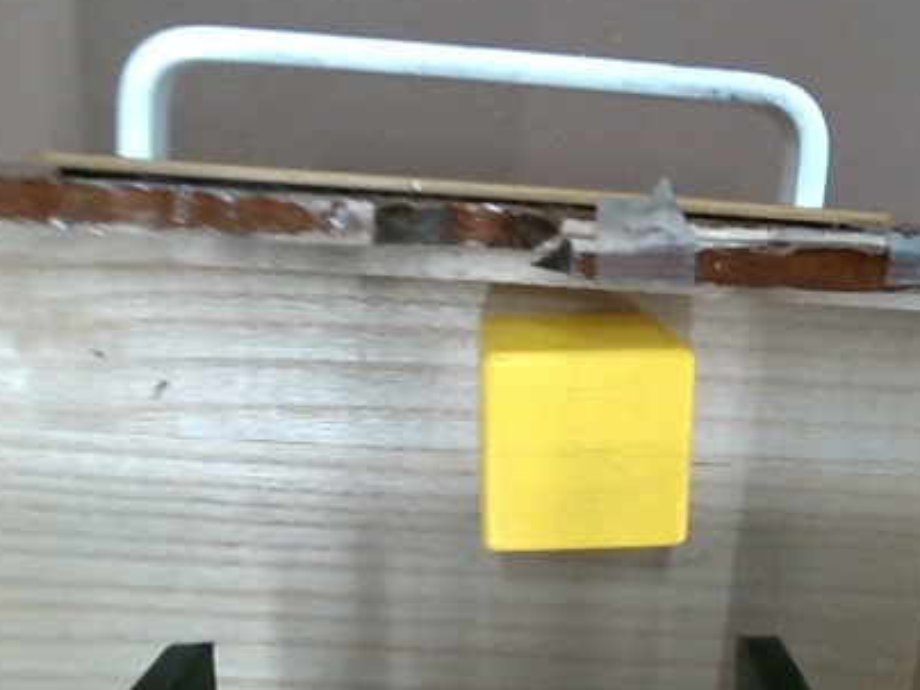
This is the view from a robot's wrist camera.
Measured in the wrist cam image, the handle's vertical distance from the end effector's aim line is 4.2 in up.
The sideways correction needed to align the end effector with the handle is 3.0 in left.
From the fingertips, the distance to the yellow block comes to 2.5 in.
